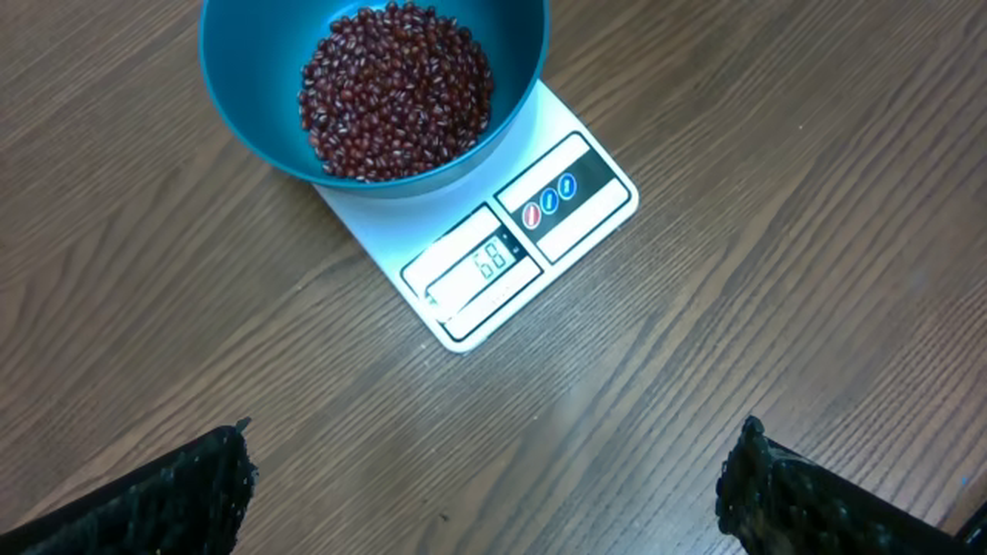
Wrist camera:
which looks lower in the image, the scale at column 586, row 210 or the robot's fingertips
In the image, the robot's fingertips appear lower than the scale at column 586, row 210.
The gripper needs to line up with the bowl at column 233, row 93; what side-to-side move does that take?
Estimate: 12.8 cm left.
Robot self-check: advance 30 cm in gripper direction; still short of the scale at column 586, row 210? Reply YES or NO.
NO
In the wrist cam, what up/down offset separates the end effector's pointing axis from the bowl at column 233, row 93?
Move 4.6 cm up.
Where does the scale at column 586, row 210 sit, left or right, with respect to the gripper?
Going by the photo, right.
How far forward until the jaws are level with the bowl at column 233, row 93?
The bowl at column 233, row 93: 18.9 cm.
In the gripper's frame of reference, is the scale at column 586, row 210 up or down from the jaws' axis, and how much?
Shift 2.5 cm down.
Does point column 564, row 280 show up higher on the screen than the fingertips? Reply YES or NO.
YES.
